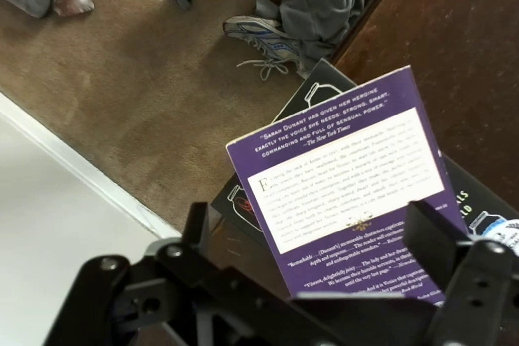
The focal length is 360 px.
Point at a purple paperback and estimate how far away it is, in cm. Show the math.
Position in the image: (334, 166)
Opposite edges: (271, 249), (446, 174)
Apparent size = √((446 - 271)² + (249 - 174)²) = 190 px
Real size ≈ 14.7 cm
Depth = focal length · real size / apparent size = 360 · 14.7 / 190 = 27.9 cm
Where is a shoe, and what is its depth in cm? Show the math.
Position in the image: (256, 30)
Opposite edges: (254, 16), (270, 73)
Apparent size = √((270 - 254)² + (73 - 16)²) = 59 px
Real size ≈ 17.3 cm
Depth = focal length · real size / apparent size = 360 · 17.3 / 59 = 105.6 cm
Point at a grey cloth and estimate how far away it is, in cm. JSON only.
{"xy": [318, 10], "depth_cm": 88.3}
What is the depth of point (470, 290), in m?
0.089
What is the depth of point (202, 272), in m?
0.101
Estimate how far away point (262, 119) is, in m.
1.111
